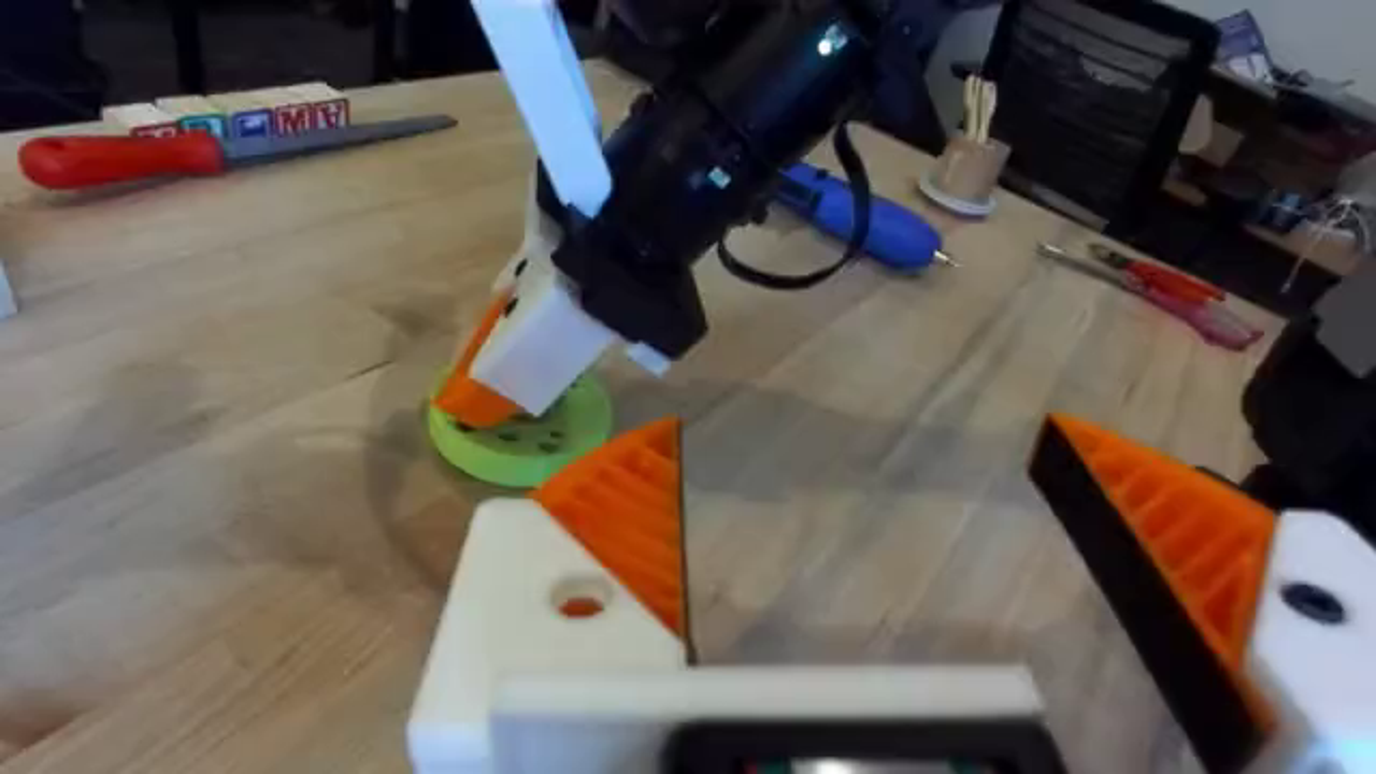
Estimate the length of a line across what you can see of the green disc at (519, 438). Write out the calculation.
True span ≈ 8.1 cm
Endpoints: (442, 453), (611, 422)
Span in the image = √((611 - 442)² + (453 - 422)²) = 172 px
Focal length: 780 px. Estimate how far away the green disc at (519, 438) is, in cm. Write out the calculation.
Depth = focal length · true span / span in the image = 780 · 8.1 / 172 = 36.7 cm
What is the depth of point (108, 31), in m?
2.736
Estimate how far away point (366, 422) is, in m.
0.375
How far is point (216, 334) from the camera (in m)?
0.398
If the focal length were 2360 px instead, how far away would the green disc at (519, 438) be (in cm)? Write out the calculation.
Depth = focal length · true span / span in the image = 2360 · 8.1 / 172 = 111.1 cm
